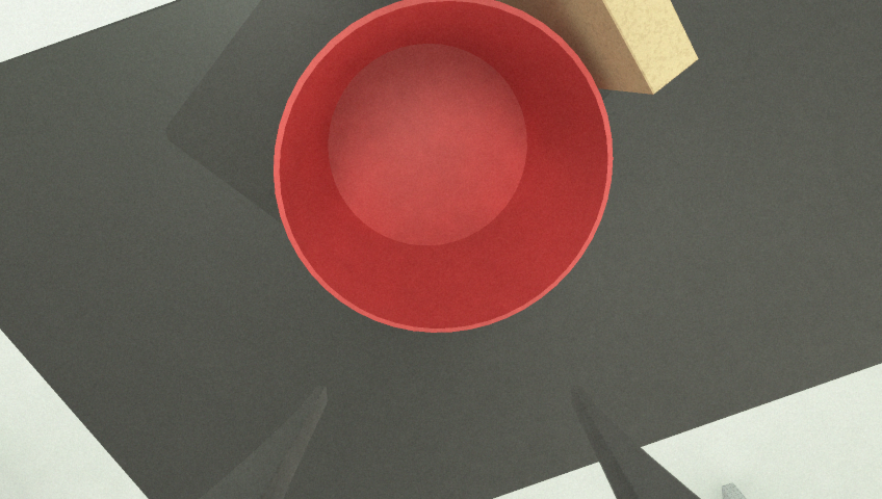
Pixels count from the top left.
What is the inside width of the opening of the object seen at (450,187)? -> 22.5 centimeters.
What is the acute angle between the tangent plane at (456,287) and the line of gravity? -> 7°.
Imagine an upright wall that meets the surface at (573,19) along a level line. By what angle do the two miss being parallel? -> 0°.
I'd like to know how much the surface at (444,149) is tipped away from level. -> 0°.
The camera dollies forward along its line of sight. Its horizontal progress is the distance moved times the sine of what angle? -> 23°.
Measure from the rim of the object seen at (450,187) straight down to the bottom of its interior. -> 13.1 centimeters.
